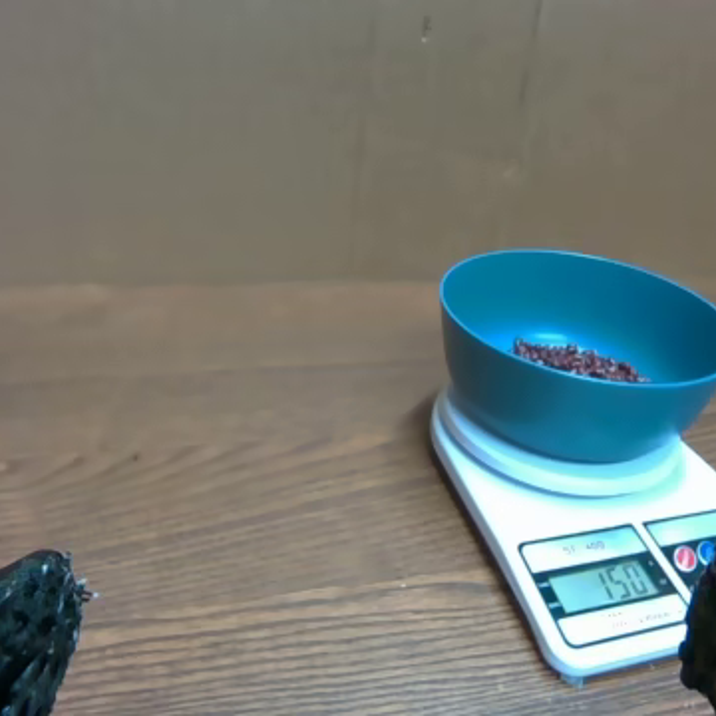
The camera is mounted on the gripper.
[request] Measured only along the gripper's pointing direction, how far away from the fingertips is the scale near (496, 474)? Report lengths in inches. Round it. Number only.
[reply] 9
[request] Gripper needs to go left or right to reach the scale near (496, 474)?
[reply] right
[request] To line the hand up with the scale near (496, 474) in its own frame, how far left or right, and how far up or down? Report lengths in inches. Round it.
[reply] 2 right, 5 down
